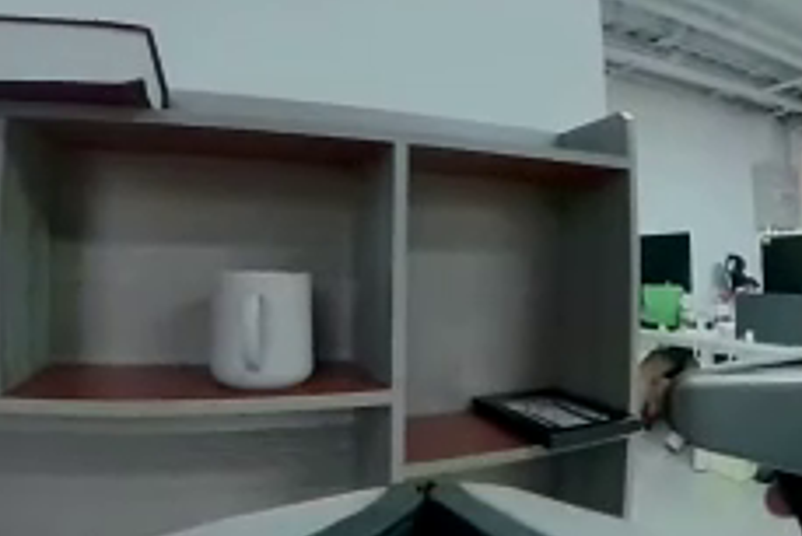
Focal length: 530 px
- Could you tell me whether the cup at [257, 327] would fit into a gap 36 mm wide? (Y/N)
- N
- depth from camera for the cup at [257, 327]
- Approximately 388 mm
